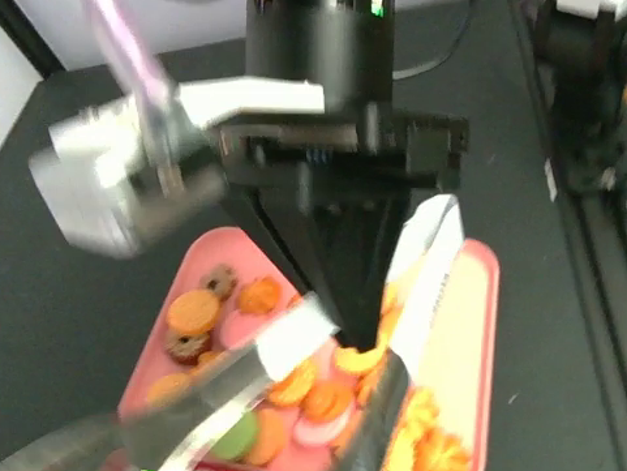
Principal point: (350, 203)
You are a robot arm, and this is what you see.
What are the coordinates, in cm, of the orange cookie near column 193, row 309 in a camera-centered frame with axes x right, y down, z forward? -14.1, 9.6, 50.9
